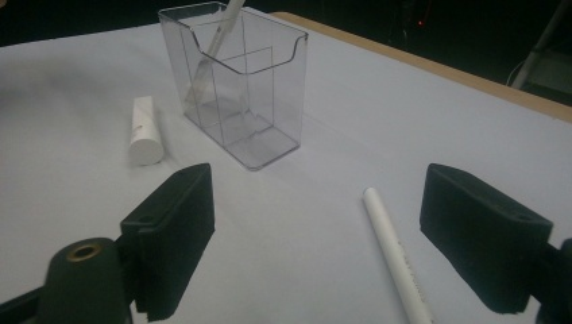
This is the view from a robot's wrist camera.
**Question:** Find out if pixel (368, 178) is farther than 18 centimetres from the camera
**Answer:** yes

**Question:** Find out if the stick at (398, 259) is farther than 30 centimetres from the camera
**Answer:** no

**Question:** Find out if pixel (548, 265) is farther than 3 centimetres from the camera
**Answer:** yes

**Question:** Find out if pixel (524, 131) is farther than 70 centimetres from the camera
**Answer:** no

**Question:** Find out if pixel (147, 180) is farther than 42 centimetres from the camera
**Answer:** no

